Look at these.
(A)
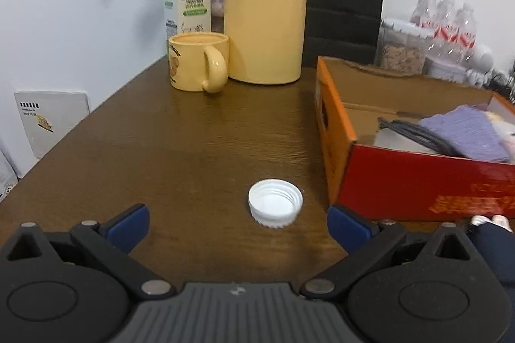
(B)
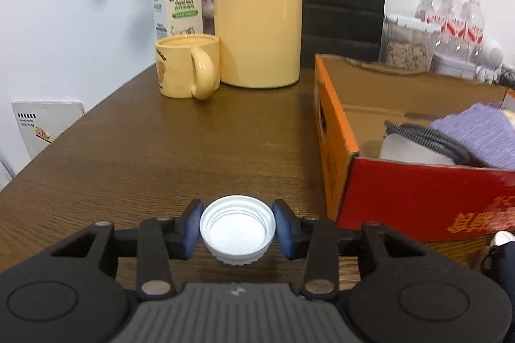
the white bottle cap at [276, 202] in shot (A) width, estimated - 41 mm.
